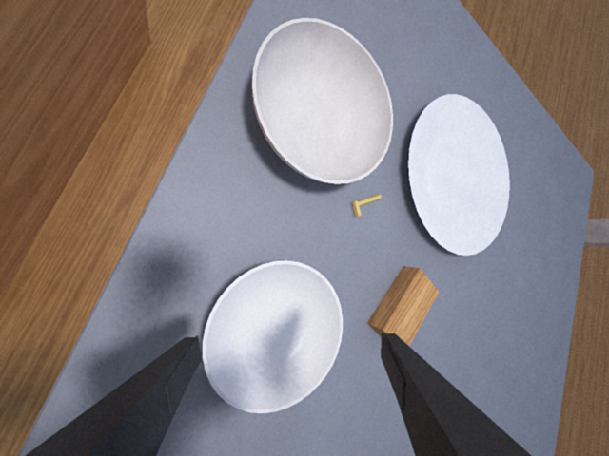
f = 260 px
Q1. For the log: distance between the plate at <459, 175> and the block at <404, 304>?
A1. 0.245 m

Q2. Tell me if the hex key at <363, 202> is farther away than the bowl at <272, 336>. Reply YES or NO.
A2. YES

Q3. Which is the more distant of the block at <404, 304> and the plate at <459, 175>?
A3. the plate

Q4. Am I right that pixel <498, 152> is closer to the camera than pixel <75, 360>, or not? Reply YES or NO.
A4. NO

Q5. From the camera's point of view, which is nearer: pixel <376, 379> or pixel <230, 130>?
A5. pixel <230, 130>

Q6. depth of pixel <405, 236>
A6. 0.374 m

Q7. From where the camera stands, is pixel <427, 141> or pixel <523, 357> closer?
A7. pixel <427, 141>

